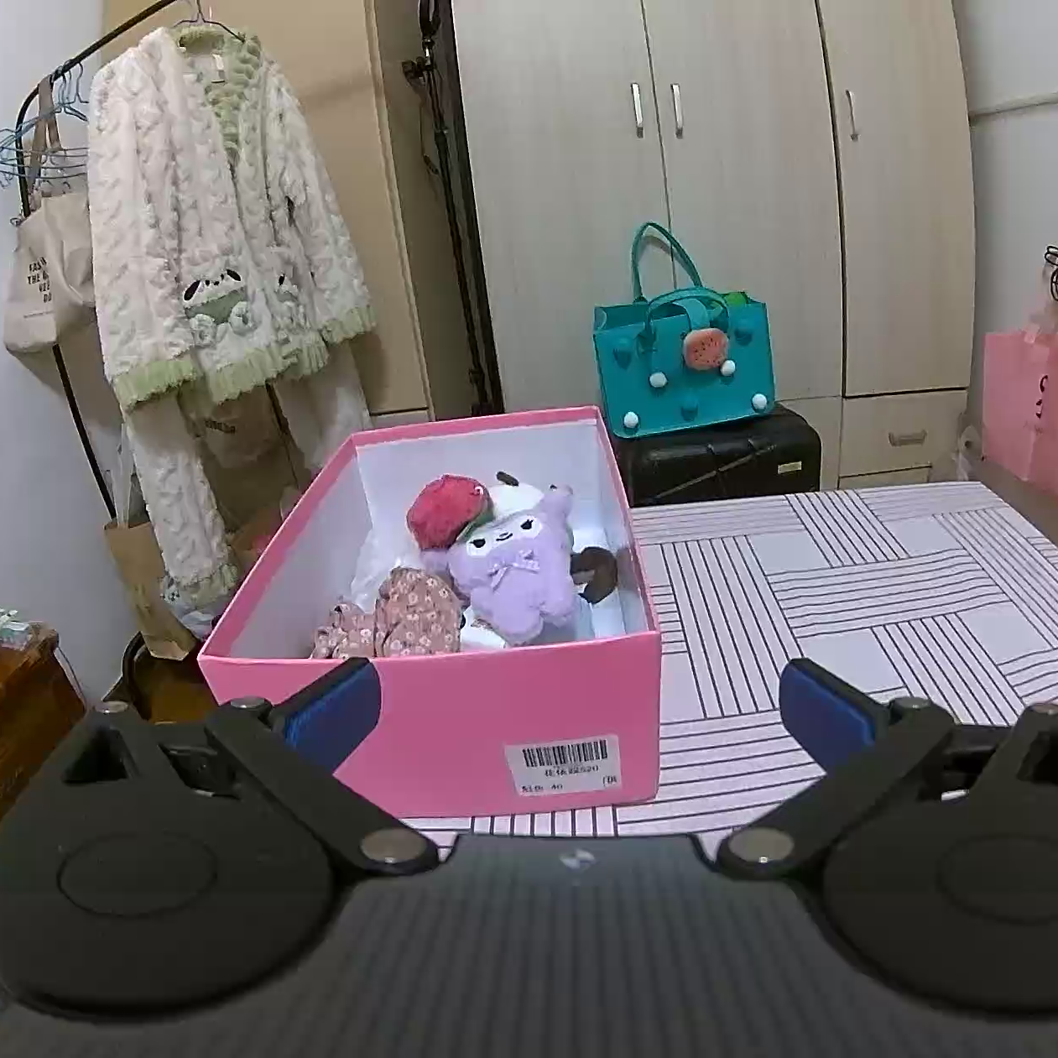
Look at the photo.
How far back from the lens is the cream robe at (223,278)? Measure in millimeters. Roughly 767mm.
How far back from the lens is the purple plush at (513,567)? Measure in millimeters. Roughly 351mm.
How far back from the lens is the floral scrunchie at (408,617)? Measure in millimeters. Roughly 335mm.
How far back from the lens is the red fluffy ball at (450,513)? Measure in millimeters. Roughly 378mm.
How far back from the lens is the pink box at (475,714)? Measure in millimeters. Roughly 243mm.
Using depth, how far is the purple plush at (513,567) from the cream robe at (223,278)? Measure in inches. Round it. About 29in apart.
